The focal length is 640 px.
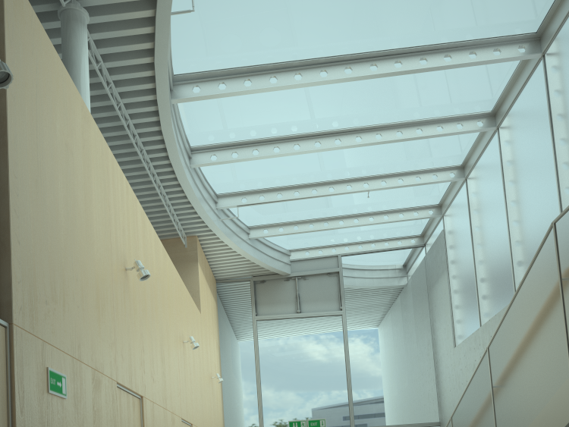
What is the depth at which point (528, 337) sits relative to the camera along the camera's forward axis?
15.0 feet

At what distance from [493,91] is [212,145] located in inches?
156

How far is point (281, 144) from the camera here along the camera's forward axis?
10082 mm

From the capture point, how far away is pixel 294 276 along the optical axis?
1465 centimetres

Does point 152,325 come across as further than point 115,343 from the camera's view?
Yes

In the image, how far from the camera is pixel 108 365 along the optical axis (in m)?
5.02

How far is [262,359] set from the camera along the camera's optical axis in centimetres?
1393

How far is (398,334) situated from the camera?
14.1m

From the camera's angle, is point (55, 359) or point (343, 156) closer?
point (55, 359)

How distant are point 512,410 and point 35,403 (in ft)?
11.4

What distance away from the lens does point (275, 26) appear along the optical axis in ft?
25.6

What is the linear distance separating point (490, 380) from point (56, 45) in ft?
16.7

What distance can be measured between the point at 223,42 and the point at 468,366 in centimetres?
680

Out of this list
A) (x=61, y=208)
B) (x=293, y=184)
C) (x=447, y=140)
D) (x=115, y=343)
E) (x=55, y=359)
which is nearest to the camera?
(x=55, y=359)

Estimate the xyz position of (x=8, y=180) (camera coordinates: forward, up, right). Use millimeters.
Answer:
(3665, 154, -1452)

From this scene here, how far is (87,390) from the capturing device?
439 centimetres

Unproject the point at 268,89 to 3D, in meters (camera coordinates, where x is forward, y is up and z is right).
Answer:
(8.42, 1.38, -0.18)

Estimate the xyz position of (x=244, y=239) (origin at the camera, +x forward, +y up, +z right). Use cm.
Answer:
(1291, -50, -77)

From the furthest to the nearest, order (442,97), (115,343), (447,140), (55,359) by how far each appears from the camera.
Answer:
(447,140) > (442,97) > (115,343) > (55,359)

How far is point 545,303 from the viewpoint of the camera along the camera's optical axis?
169 inches

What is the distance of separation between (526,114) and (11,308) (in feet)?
24.4

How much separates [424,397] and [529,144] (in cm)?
664

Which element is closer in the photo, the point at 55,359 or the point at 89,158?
the point at 55,359
